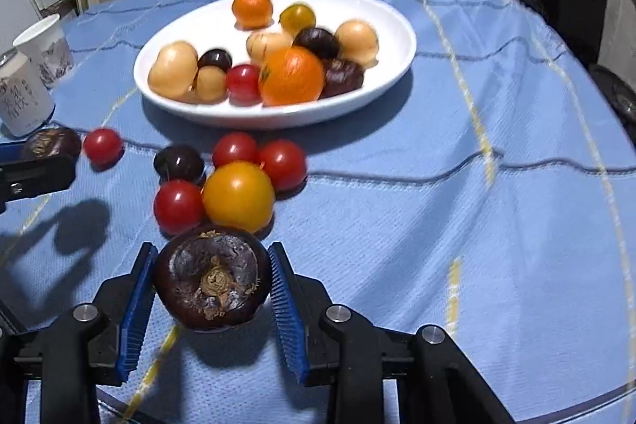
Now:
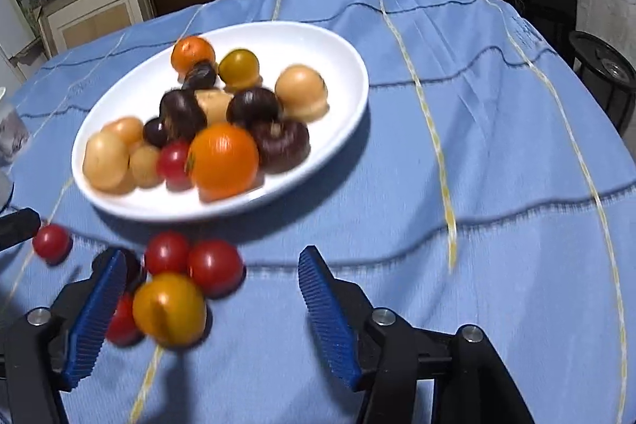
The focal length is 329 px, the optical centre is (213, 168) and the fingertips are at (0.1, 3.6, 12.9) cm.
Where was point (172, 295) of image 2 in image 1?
[247, 179]
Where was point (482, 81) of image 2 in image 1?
[510, 59]
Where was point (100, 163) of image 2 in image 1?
[170, 71]
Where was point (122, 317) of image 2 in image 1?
[187, 204]
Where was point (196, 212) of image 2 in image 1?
[271, 111]
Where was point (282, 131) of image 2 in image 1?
[343, 65]
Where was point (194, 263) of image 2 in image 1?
[265, 157]
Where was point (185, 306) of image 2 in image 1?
[259, 190]
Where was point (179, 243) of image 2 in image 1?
[248, 141]
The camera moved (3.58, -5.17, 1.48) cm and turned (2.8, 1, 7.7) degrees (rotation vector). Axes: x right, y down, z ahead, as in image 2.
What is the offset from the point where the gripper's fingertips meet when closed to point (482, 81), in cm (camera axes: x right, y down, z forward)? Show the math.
In image 1: (510, 59)
Lens distortion: too large to triangulate
Estimated depth ≈ 18.5 cm
Right of the camera ≈ 21.1 cm
Down from the camera ≈ -6.8 cm
From the fingertips = (right, down, depth) - fingertips = (21.1, -6.8, 18.5) - (0.1, 3.6, 12.9) = (21.0, -10.4, 5.6) cm
Between the fingers? no
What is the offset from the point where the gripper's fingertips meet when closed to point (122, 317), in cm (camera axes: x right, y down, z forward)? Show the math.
In image 1: (187, 204)
Lens distortion: too large to triangulate
Estimated depth ≈ 16.0 cm
Right of the camera ≈ -4.9 cm
Down from the camera ≈ 8.1 cm
From the fingertips = (right, down, depth) - fingertips = (-4.9, 8.1, 16.0) - (0.1, 3.6, 12.9) = (-5.0, 4.5, 3.1) cm
Between the fingers? no
